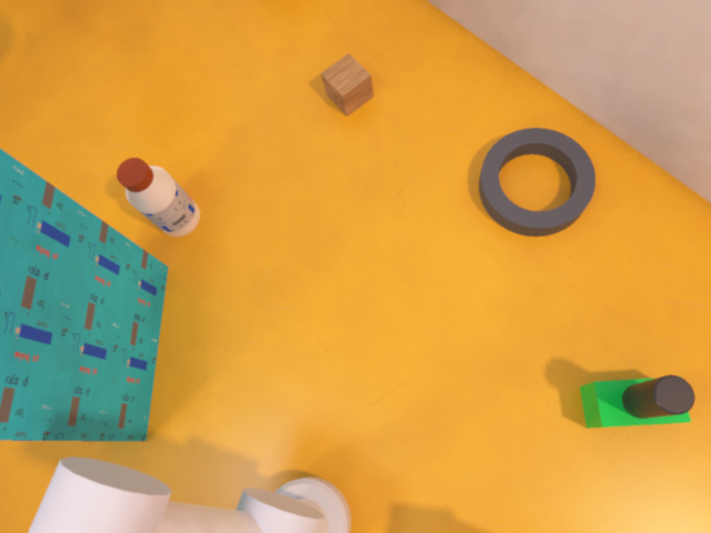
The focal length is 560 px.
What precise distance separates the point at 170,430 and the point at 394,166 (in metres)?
0.36

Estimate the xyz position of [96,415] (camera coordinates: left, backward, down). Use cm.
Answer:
(21.6, -46.5, 12.4)

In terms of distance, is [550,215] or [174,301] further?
[174,301]

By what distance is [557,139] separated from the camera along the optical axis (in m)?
0.57

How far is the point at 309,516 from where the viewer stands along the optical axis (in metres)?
0.36

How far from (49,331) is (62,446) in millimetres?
213

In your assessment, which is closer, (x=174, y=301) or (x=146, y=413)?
(x=146, y=413)

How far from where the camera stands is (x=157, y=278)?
0.58 m

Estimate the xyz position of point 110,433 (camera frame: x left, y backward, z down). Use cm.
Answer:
(21.4, -48.6, 14.6)

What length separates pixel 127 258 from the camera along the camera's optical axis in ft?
1.70

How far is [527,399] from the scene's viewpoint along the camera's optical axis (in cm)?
52.4

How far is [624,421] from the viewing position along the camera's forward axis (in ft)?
1.53

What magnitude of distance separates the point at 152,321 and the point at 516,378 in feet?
1.19

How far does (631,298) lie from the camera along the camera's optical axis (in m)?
0.54

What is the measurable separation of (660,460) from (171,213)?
1.685 feet

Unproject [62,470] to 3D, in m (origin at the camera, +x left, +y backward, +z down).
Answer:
(0.143, -0.272, 0.099)

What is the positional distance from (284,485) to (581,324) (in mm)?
315

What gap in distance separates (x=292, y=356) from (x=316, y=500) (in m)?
0.14

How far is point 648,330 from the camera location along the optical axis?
531 millimetres

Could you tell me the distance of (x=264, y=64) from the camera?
67.1 centimetres
